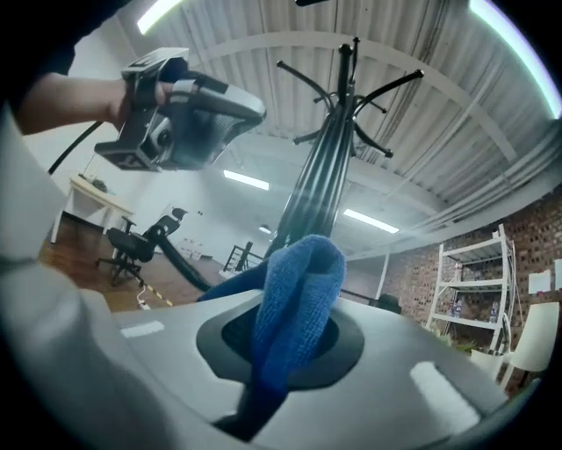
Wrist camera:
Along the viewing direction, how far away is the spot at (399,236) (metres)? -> around 2.71 m
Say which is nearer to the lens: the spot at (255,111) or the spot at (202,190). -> the spot at (255,111)
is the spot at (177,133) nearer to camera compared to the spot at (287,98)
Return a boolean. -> true
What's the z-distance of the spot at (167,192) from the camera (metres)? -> around 2.17 m
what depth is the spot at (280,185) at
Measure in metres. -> around 3.48 m
